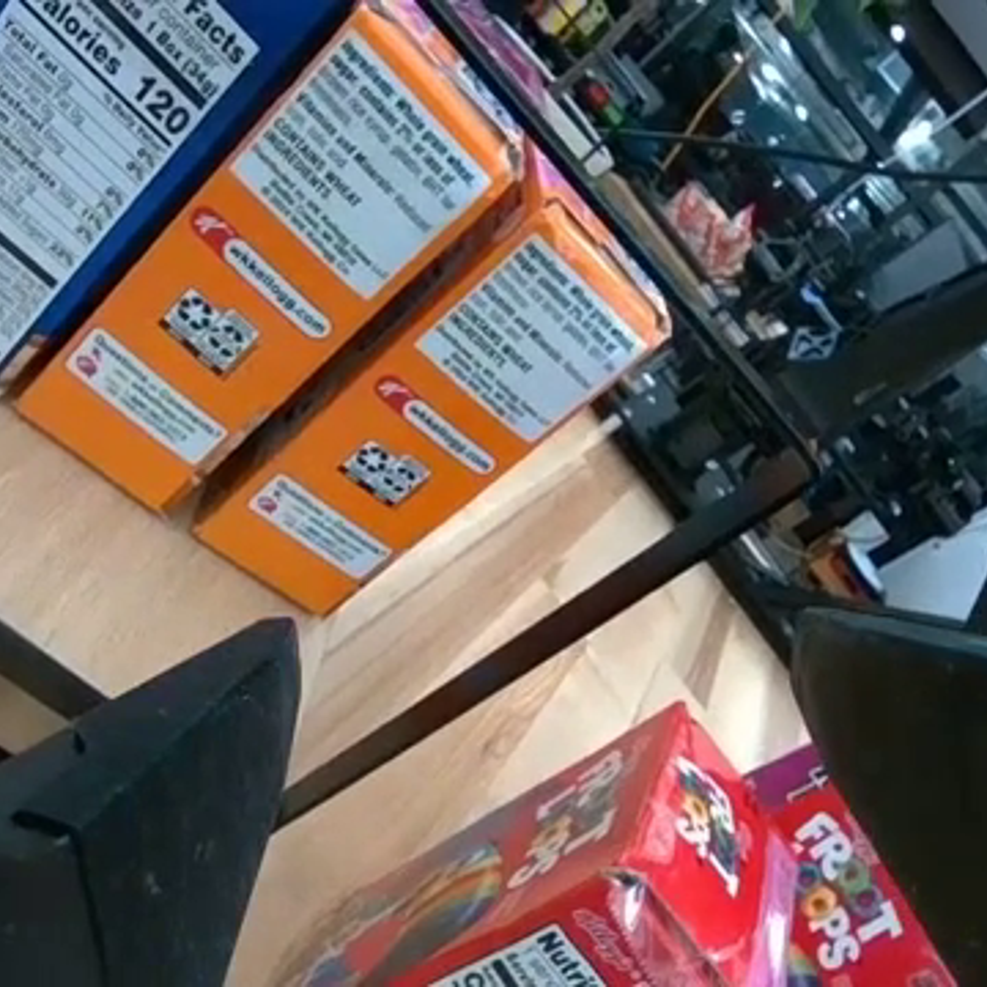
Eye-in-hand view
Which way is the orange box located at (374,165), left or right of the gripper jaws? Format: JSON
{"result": "left"}
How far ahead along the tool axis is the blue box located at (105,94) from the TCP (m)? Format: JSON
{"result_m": 0.075}
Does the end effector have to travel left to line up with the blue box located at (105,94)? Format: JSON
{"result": true}
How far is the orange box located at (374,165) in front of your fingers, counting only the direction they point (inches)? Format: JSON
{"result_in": 2.9}
